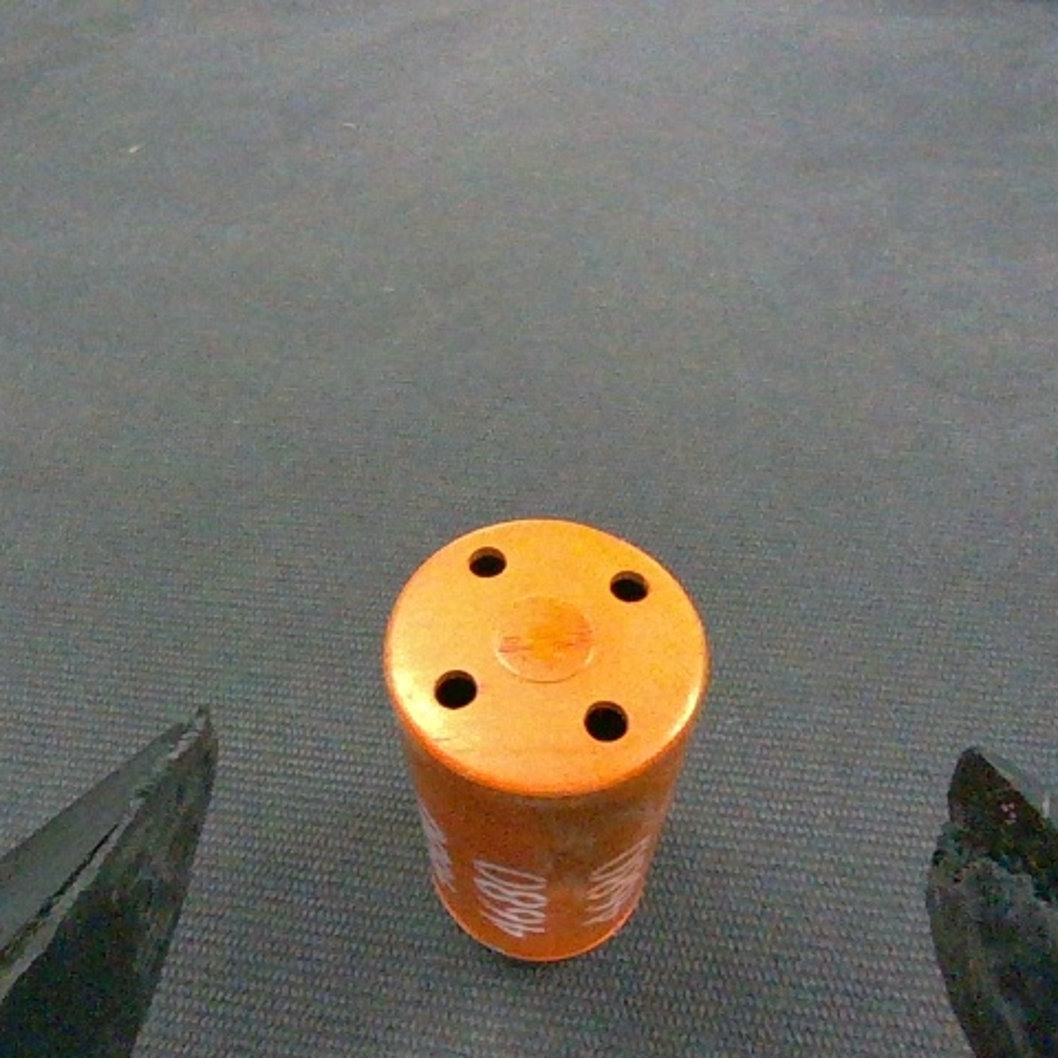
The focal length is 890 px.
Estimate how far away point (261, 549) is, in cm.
24.3
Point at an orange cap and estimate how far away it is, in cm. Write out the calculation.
Location: (549, 739)
Opposite edges: (389, 690), (674, 781)
Size in pixels = sqrt((674 - 389)^2 + (781 - 690)^2) = 299 px
Physical size ≈ 4.1 cm
Distance from the camera = focal length * physical size / size in pixels = 890 * 4.1 / 299 = 12.2 cm
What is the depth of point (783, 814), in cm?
18.8
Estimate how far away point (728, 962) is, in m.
0.17
